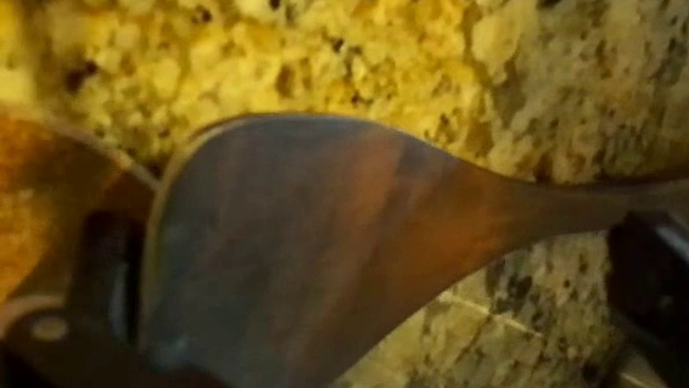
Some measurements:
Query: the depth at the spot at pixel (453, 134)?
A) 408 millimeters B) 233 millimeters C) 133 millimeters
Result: B
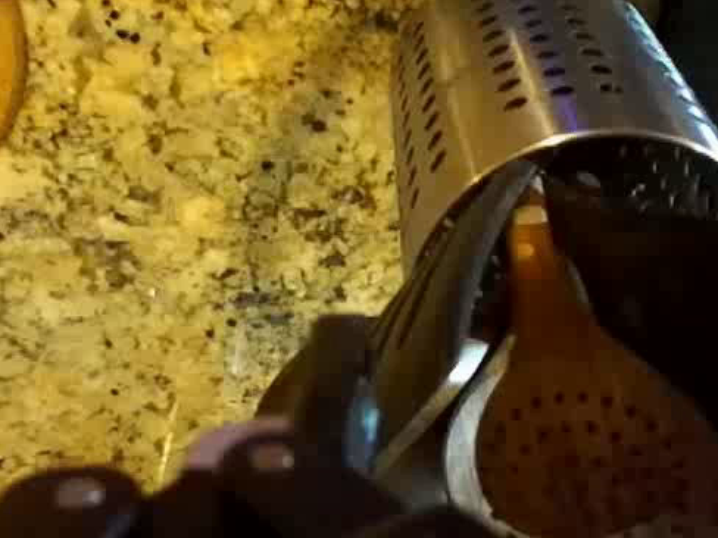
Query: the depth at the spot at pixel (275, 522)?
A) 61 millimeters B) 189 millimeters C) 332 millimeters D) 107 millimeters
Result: D
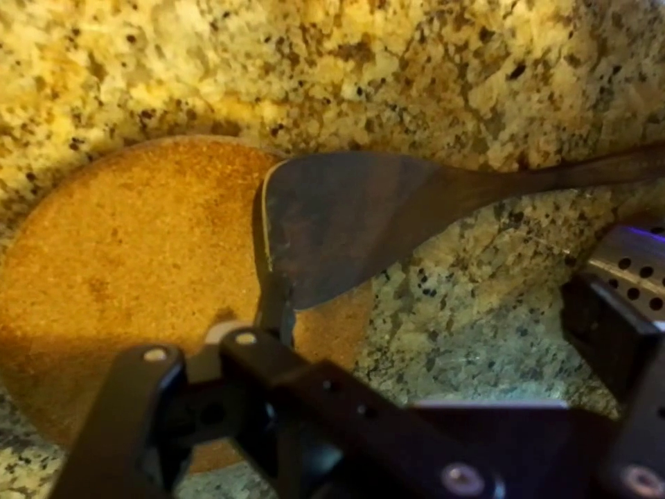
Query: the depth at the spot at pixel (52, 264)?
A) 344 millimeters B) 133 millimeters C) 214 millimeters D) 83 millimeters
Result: C
